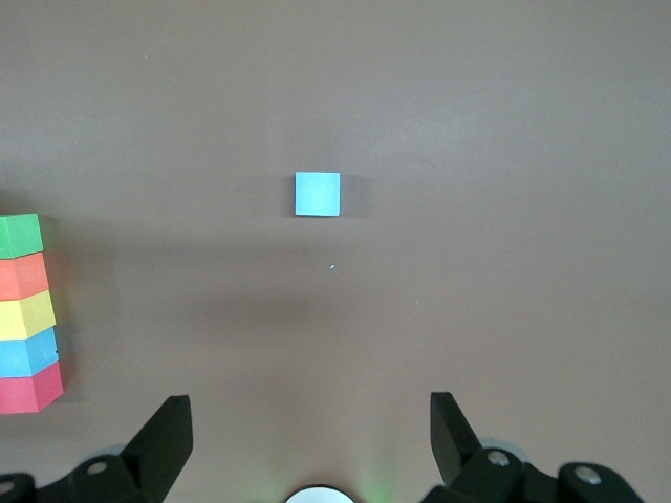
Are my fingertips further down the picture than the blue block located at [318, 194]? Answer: yes
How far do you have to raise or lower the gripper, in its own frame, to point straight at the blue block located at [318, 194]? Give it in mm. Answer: up: 94mm
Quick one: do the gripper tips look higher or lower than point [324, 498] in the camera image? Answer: higher
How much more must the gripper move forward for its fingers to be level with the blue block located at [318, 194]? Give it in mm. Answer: 407mm
